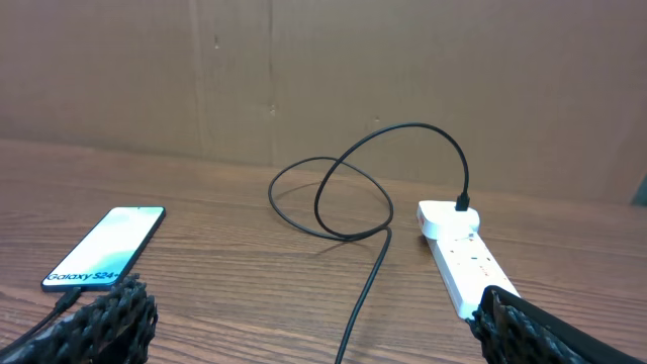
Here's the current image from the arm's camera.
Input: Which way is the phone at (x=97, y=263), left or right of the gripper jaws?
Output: left
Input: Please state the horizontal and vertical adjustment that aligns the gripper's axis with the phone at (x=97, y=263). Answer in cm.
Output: left by 24.8 cm and down by 16.2 cm
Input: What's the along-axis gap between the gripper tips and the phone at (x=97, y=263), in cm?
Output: 21.5 cm
